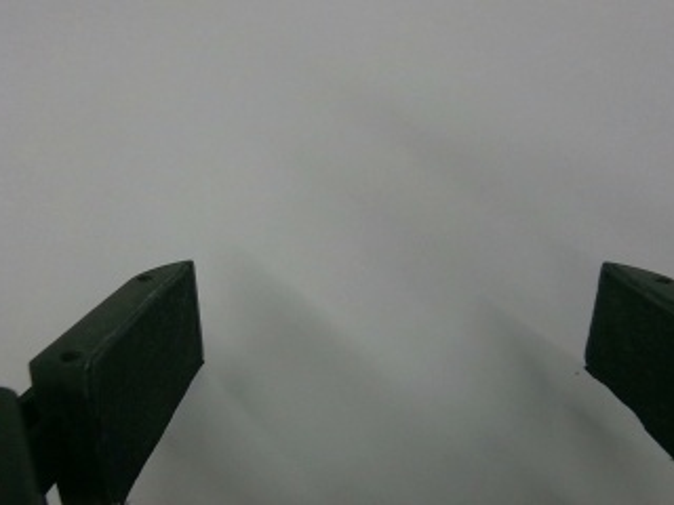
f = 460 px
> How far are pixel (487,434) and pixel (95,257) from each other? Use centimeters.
about 12.3cm
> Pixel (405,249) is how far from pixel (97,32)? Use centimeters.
about 14.2cm
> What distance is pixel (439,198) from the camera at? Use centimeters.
about 14.7cm
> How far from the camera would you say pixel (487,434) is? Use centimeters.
about 11.9cm
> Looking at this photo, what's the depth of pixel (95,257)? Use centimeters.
about 13.9cm
